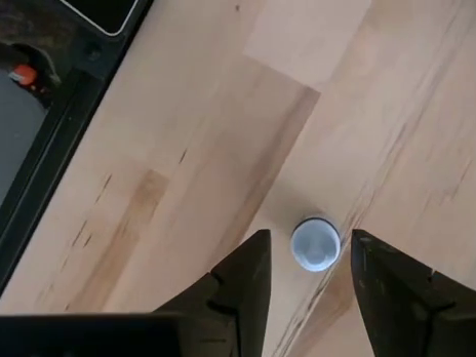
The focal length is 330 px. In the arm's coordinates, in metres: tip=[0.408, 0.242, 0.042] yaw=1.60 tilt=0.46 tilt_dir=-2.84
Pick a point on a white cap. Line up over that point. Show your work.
White cap: at (315, 244)
Going straight down, the gripper lands at: (313, 239)
Offset right in the image ≈ 0.001 m
Offset up in the image ≈ -0.002 m
Image right, in the arm's axes = (cos(yaw), sin(yaw)) = (cos(1.60), sin(1.60)) = (-0.029, 1.000)
Image up, in the arm's axes = (-sin(yaw), cos(yaw)) = (-1.000, -0.029)
Move = offset right × image right + offset up × image up = 0.001 × (-0.029, 1.000) + (-0.002) × (-1.000, -0.029) = (0.002, 0.001) m
New position = tip + move = (0.408, 0.242) + (0.002, 0.001) = (0.410, 0.243) m
Length of the move = √(0.002² + 0.001²) = 0.002 m
Lined up before the move (within 0.02 m)? 0.002 < 0.02, so yes
